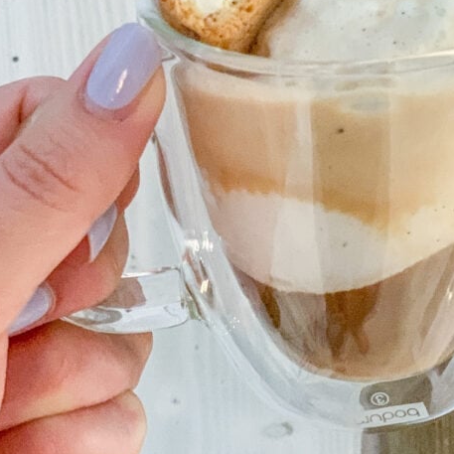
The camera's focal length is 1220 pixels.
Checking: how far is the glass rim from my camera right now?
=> 210 mm
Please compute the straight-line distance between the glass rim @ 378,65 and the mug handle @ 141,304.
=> 97 mm
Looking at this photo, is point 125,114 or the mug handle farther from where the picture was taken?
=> The mug handle
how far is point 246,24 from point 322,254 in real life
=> 46 mm
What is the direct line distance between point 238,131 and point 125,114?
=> 25 mm
